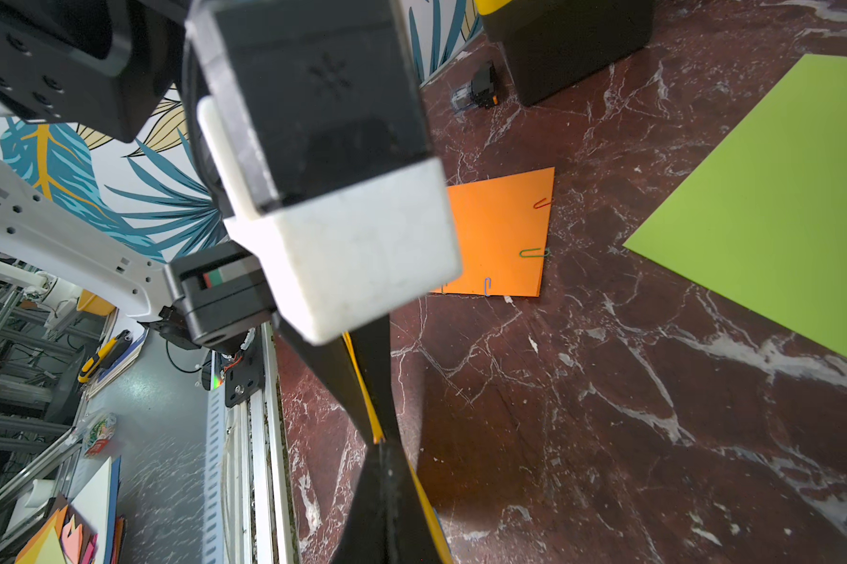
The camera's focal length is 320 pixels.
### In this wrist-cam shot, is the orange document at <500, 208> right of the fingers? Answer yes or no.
Yes

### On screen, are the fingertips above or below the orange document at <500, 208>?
Below

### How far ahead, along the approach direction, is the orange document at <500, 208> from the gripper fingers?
12.0 inches

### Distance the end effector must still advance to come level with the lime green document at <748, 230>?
6.8 inches

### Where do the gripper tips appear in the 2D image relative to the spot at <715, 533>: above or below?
Above

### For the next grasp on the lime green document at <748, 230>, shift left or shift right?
Right

